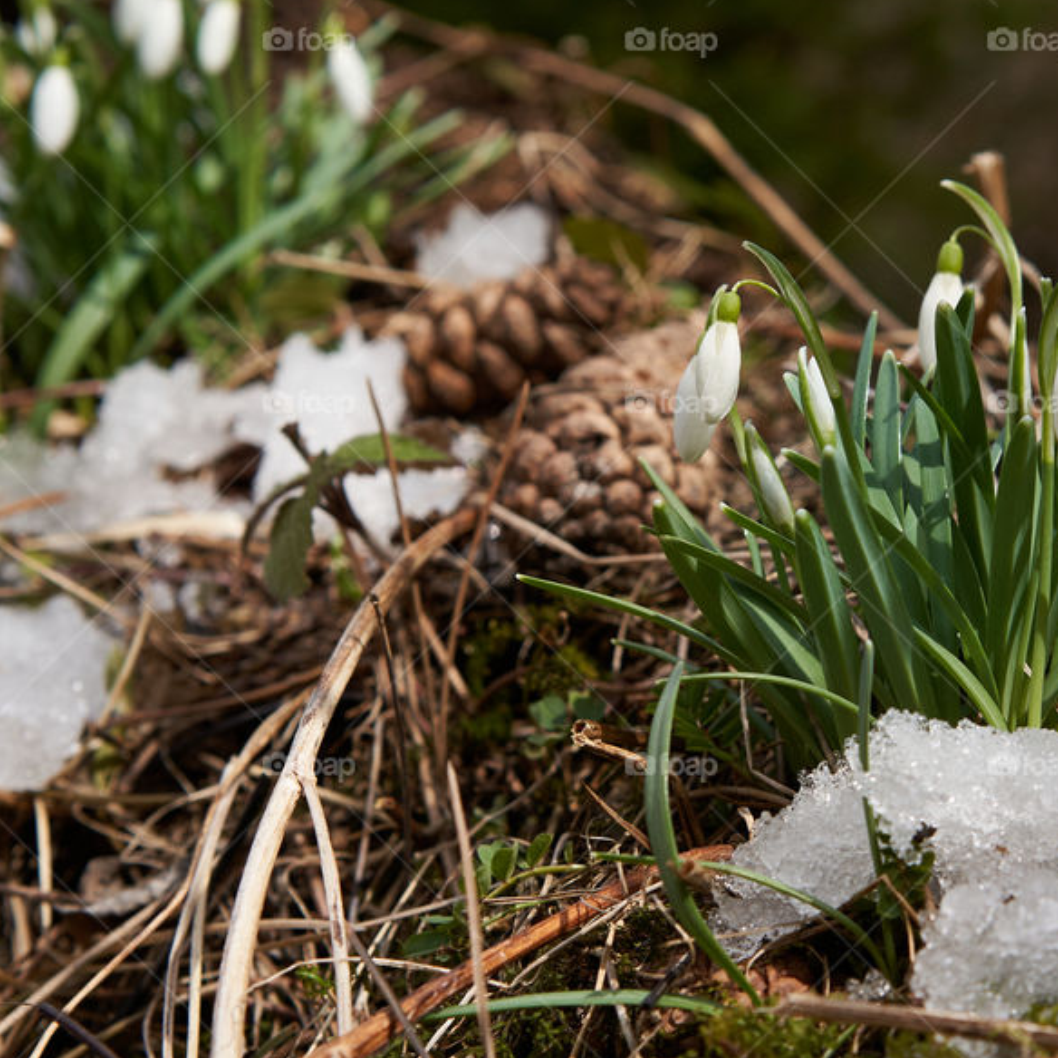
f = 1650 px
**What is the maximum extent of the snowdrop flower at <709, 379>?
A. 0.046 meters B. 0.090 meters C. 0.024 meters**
C. 0.024 meters

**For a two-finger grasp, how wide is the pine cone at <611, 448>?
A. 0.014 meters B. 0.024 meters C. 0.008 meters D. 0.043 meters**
D. 0.043 meters

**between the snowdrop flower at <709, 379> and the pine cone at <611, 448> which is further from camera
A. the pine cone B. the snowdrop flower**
A. the pine cone

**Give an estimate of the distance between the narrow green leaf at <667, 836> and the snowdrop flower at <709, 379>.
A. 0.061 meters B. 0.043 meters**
A. 0.061 meters

